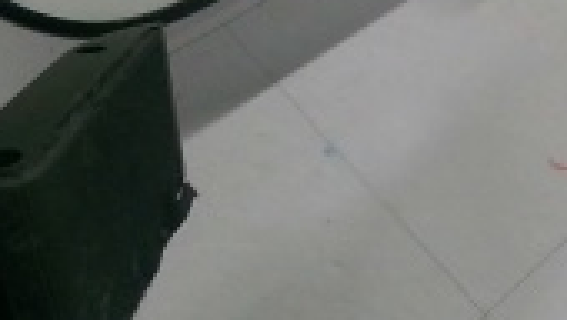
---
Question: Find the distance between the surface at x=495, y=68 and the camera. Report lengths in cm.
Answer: 17.6 centimetres

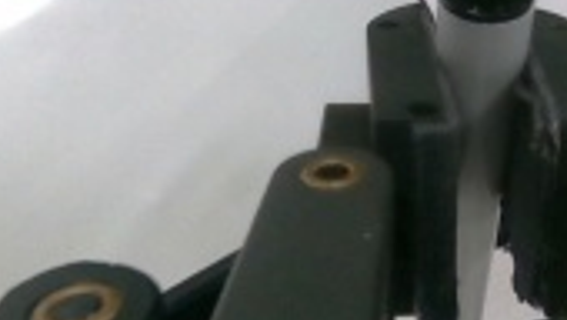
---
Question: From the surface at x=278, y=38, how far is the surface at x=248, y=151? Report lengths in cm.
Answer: 4.6 centimetres

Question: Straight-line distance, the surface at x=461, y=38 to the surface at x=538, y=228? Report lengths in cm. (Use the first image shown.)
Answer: 5.4 centimetres

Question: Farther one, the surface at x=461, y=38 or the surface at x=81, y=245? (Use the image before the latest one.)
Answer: The surface at x=461, y=38

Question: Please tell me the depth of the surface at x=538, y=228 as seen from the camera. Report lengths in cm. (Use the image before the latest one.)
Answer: 15.6 centimetres

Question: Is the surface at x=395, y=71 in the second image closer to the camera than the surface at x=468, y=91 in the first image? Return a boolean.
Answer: True

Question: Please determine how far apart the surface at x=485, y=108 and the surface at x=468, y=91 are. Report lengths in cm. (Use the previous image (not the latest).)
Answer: 0.6 centimetres

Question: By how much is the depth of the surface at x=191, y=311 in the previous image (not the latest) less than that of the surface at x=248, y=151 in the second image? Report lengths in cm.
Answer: 9.6 centimetres

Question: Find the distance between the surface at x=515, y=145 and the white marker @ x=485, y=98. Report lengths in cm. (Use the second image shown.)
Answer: 0.8 centimetres

